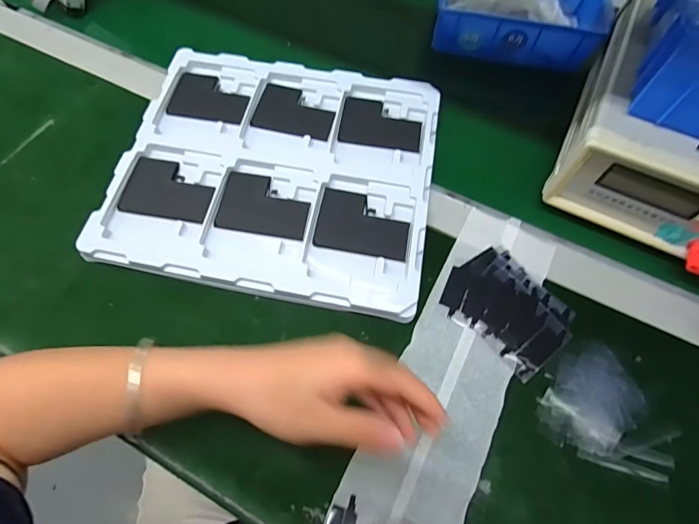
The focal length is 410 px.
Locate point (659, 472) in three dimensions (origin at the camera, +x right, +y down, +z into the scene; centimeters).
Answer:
(23.5, 15.9, 33.7)

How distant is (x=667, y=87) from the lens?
12.88 inches

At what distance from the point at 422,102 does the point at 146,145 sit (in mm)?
309

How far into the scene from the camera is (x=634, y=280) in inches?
15.91

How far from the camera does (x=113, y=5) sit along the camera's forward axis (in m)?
0.561

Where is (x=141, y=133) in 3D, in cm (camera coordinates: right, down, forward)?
(-22.7, -14.0, 43.1)

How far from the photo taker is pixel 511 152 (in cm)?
63.4

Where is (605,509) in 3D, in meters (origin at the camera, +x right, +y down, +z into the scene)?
(0.188, 0.182, 0.325)

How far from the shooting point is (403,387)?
260mm

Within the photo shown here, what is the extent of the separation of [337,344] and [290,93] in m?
0.328

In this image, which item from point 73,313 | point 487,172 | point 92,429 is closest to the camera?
point 92,429

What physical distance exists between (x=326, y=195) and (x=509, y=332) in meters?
0.214

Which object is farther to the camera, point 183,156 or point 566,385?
point 183,156

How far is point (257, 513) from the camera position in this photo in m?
0.310

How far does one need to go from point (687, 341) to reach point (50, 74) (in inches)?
28.94

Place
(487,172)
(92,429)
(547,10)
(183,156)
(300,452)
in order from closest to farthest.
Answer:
(92,429) < (300,452) < (183,156) < (547,10) < (487,172)

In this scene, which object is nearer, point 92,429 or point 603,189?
point 92,429

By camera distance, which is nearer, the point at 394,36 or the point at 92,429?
the point at 92,429

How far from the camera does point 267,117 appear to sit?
45.8 cm

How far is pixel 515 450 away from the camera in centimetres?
34.2

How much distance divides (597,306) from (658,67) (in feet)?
0.660

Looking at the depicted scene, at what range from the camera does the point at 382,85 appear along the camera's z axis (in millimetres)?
476

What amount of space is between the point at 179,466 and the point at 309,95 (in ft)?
1.287
